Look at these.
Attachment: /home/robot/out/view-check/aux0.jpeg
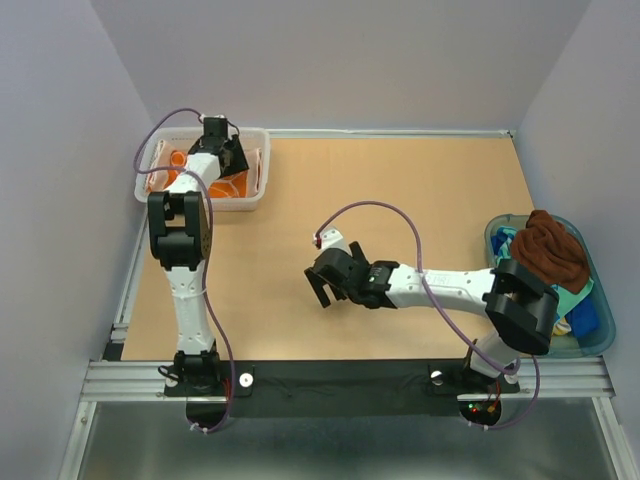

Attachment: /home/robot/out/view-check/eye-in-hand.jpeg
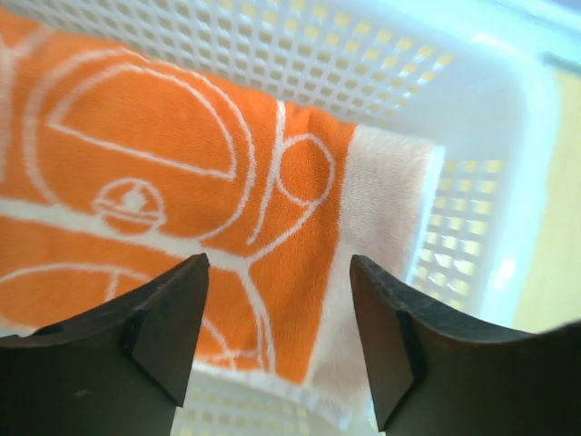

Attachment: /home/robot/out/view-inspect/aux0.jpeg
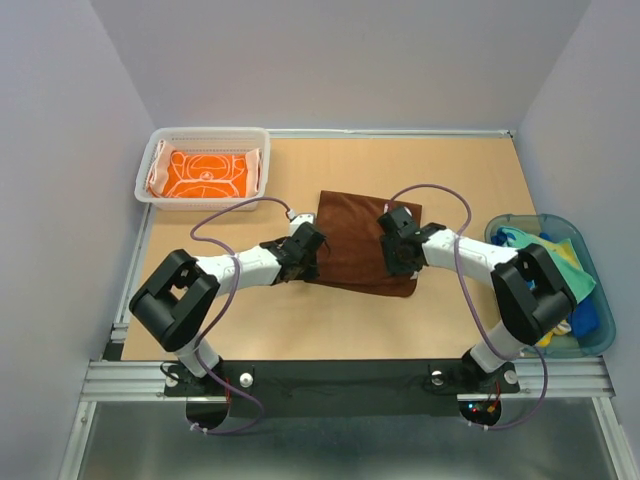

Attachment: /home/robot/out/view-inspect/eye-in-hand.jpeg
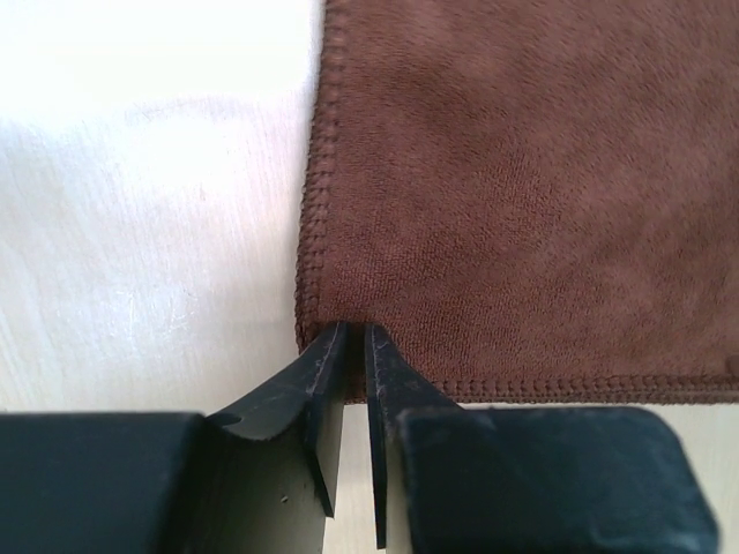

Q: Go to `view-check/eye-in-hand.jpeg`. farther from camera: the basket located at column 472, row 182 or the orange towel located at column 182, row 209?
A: Between the basket located at column 472, row 182 and the orange towel located at column 182, row 209, the more distant from the lens is the orange towel.
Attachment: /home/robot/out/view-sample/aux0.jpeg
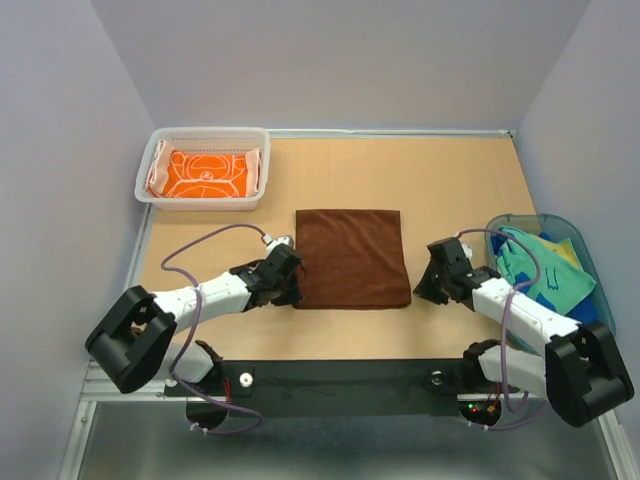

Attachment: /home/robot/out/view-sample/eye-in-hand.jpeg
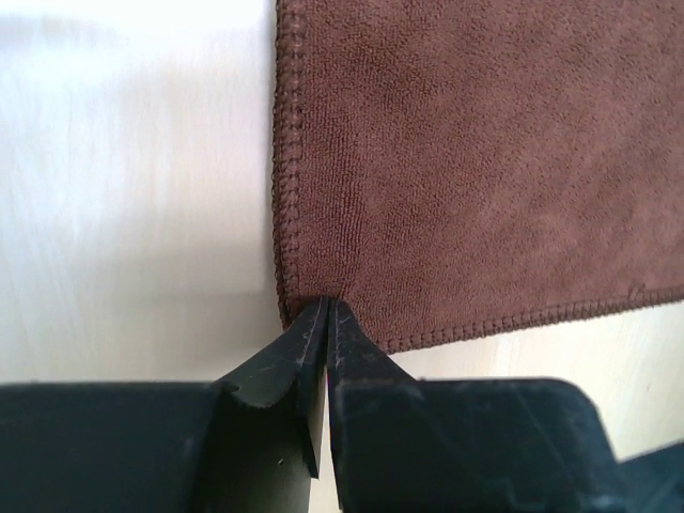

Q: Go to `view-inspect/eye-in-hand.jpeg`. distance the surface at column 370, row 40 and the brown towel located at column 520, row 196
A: Measured point to point, the surface at column 370, row 40 and the brown towel located at column 520, row 196 are 6.3 centimeters apart.
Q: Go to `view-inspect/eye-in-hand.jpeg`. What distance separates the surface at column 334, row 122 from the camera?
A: The surface at column 334, row 122 has a depth from the camera of 12.8 centimeters.
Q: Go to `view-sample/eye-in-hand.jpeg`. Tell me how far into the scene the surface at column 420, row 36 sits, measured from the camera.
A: Looking through the camera, the surface at column 420, row 36 is about 12.6 centimeters away.
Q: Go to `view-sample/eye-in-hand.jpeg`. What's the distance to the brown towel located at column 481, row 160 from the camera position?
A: The distance between the lens and the brown towel located at column 481, row 160 is 14.9 centimeters.
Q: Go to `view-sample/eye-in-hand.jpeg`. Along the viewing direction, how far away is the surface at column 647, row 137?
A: The distance between the camera and the surface at column 647, row 137 comes out to 16.8 centimeters.
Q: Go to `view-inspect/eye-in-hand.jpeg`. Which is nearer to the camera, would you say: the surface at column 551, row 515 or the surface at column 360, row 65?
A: In the depth comparison of the surface at column 551, row 515 and the surface at column 360, row 65, the closer one is the surface at column 551, row 515.
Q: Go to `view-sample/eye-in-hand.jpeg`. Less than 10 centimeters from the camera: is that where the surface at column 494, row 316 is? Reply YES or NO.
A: NO
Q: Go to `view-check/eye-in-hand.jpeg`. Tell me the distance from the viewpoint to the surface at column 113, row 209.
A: The distance from the camera to the surface at column 113, row 209 is 20.3 centimeters.
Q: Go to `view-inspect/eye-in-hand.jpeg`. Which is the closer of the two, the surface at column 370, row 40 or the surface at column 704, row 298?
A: Comparing the surface at column 370, row 40 and the surface at column 704, row 298, the smaller distance from the camera belongs to the surface at column 370, row 40.
